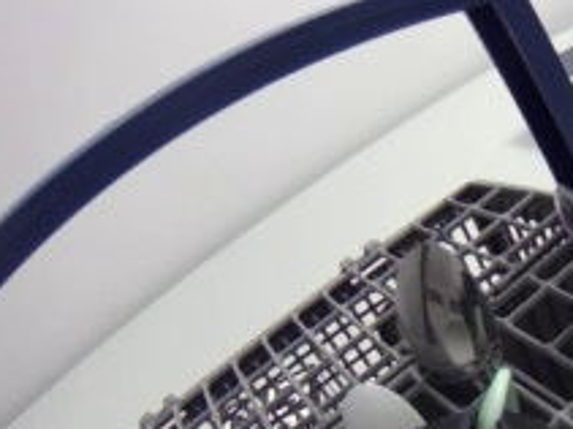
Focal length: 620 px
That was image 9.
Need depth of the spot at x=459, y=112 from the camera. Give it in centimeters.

roughly 67.9 centimeters

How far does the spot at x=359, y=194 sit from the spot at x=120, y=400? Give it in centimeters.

roughly 30.9 centimeters

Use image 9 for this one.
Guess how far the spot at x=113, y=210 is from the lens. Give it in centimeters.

roughly 68.1 centimeters

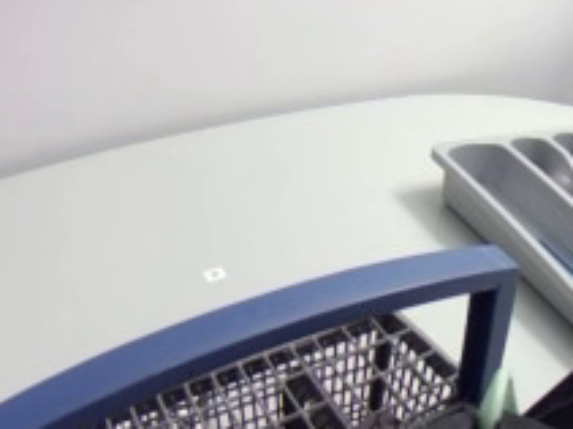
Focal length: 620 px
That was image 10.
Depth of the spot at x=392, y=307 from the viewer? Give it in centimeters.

roughly 19.9 centimeters

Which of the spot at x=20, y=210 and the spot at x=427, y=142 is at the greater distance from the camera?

the spot at x=427, y=142

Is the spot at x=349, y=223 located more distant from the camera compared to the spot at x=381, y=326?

yes

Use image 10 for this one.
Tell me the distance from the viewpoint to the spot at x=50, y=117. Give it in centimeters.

roughly 67.8 centimeters

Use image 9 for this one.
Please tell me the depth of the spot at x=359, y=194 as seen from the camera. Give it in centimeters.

roughly 62.2 centimeters

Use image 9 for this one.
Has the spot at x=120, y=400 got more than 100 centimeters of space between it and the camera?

no

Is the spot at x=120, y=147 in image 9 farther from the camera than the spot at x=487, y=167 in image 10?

no

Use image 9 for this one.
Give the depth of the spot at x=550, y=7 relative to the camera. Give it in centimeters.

roughly 80.3 centimeters

